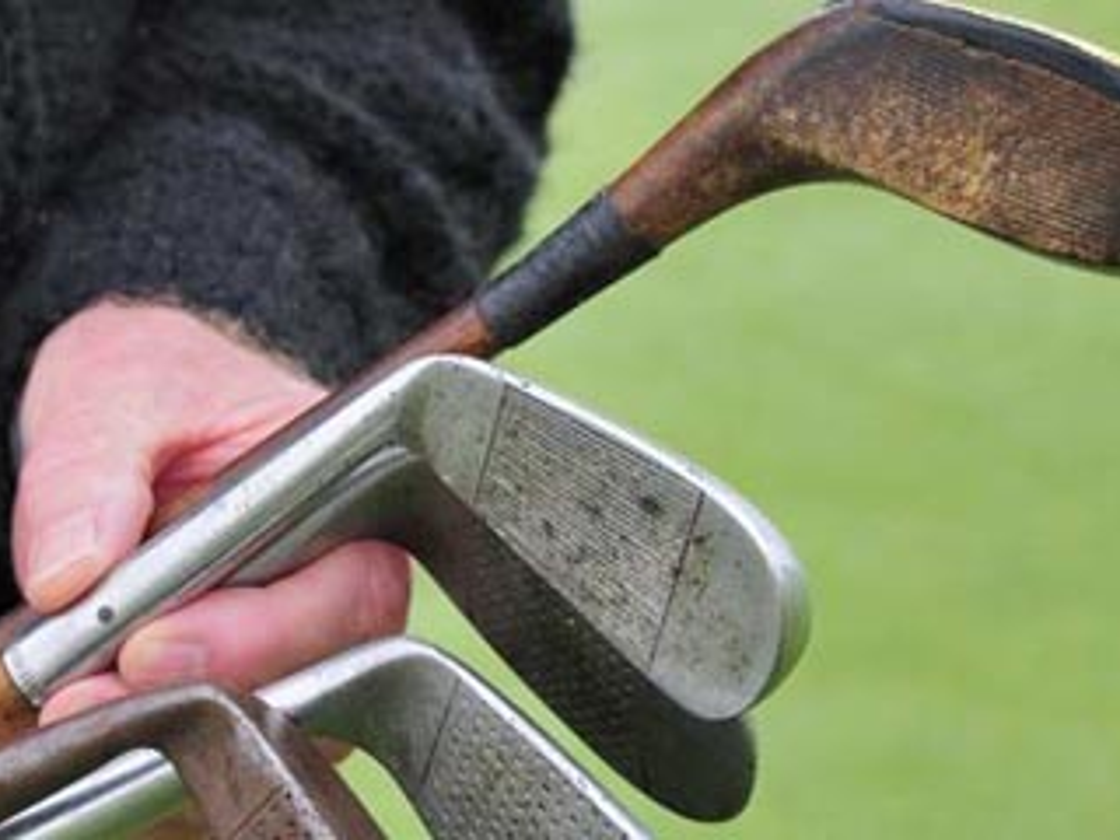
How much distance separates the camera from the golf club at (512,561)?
1.015m

